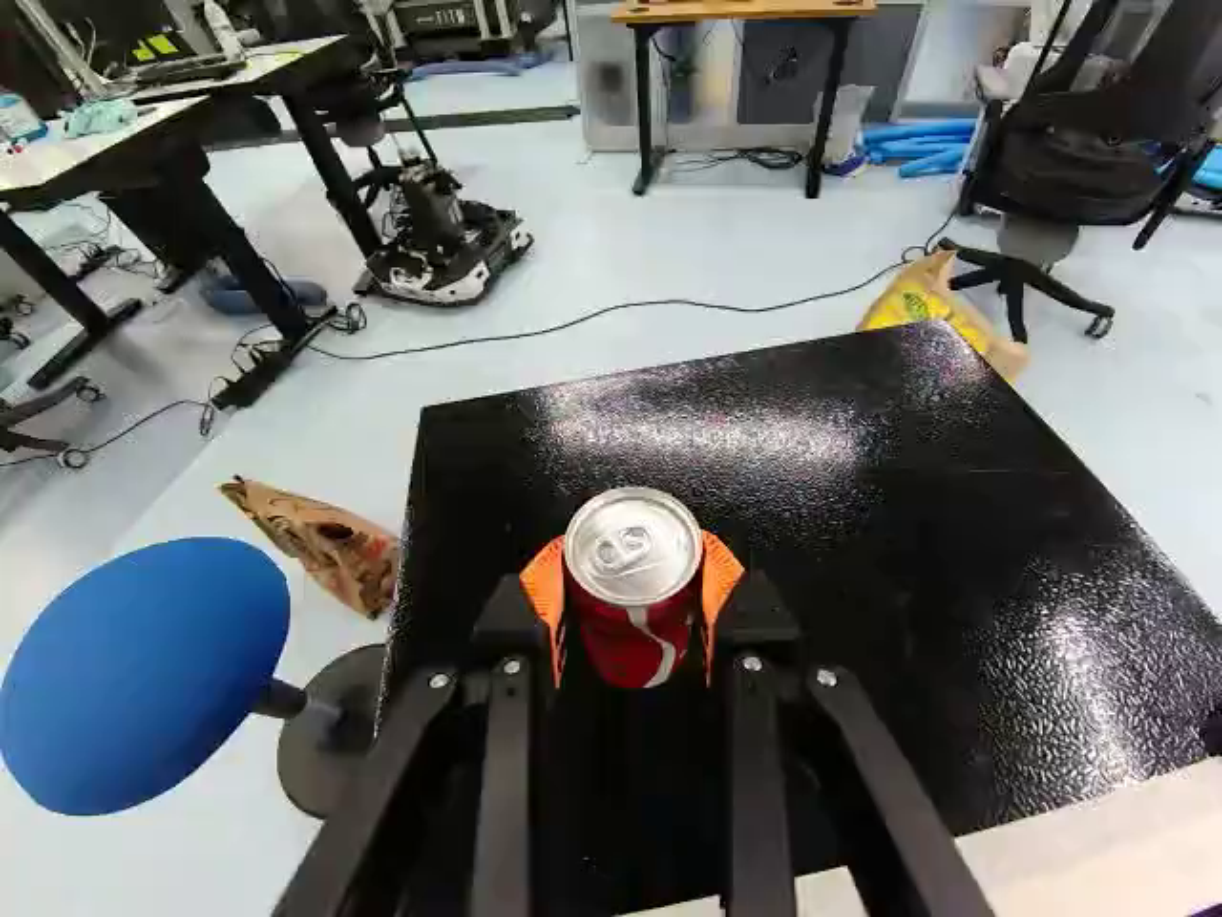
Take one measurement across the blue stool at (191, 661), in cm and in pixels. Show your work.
Physical size: about 27.5 cm
Opposite edges: (191, 773), (192, 540)
Size in pixels = sqrt((192 - 191)^2 + (773 - 540)^2) = 233 px
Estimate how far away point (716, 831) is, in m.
0.21
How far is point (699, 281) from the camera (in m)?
1.90
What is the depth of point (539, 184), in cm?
258.2
